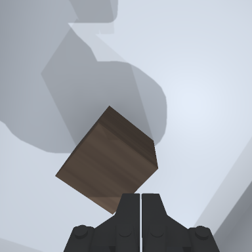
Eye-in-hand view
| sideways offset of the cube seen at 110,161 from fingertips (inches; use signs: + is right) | -0.6 |
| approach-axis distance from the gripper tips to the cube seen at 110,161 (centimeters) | 2.1 |
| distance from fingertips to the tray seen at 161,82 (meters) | 0.079 |
